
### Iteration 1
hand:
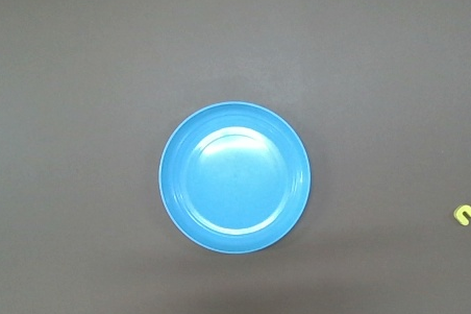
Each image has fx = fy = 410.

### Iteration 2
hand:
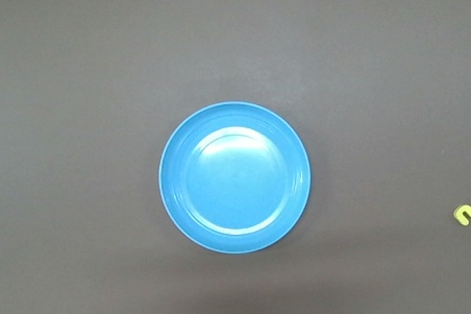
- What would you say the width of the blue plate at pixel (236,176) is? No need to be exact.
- 20 centimetres
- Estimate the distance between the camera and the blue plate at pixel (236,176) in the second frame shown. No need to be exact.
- 54 centimetres
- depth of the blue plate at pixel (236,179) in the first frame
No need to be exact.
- 54 centimetres
